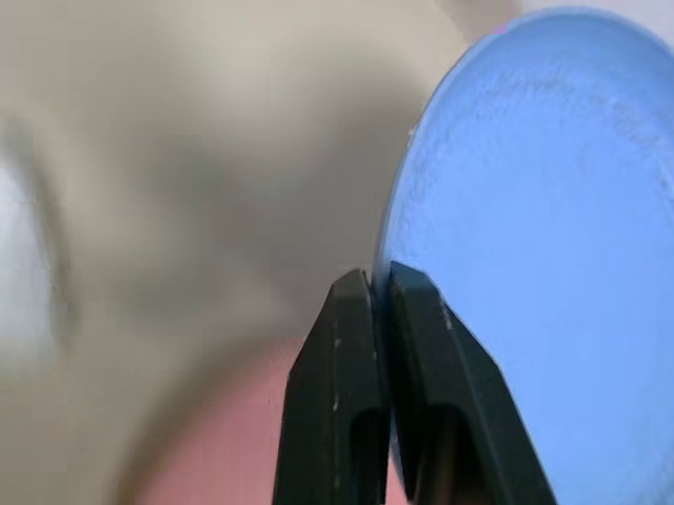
Of the point at (279,141) and the point at (599,211), the more remote from the camera is the point at (279,141).
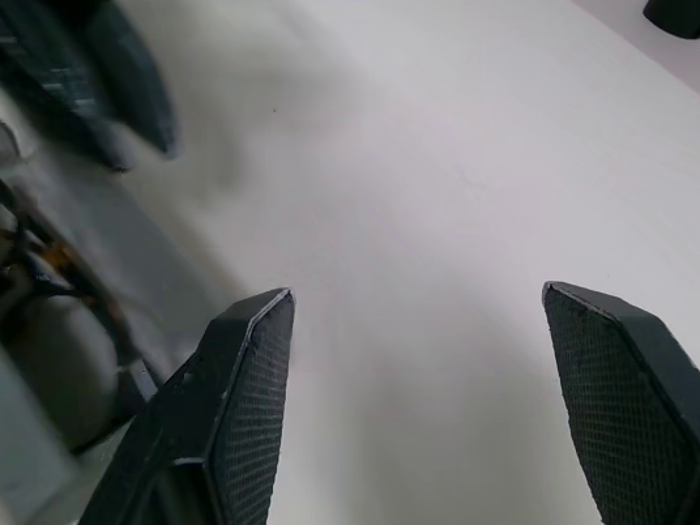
Of the point at (468,171) and the point at (230,384), the more remote from the camera is the point at (468,171).
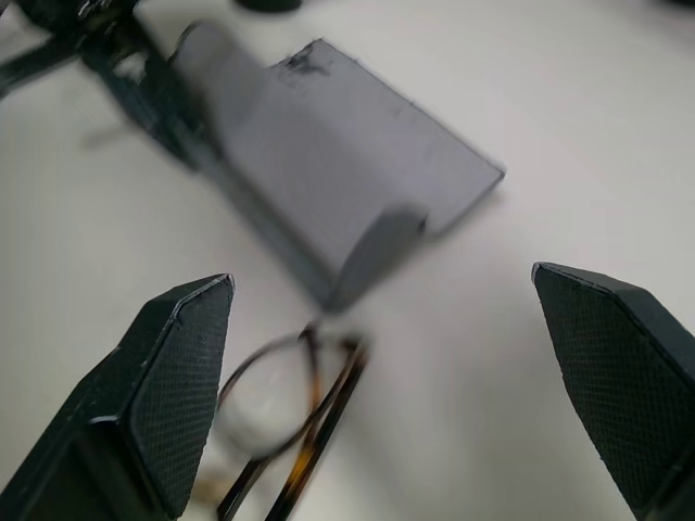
Of the point at (630,396) and the point at (328,475), the more remote from the camera is the point at (328,475).
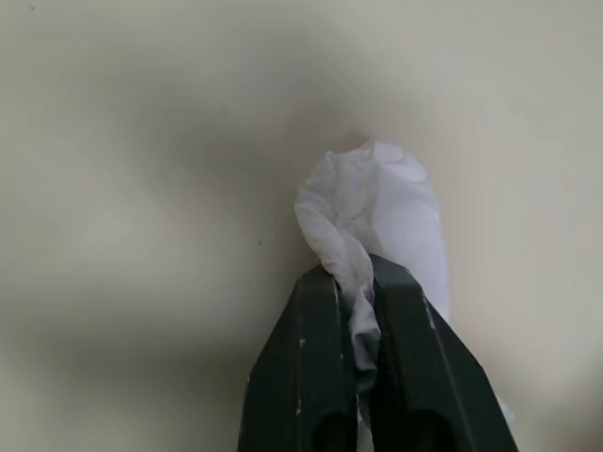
Of the point at (175,292) and the point at (271,348), the more remote from the camera is the point at (175,292).
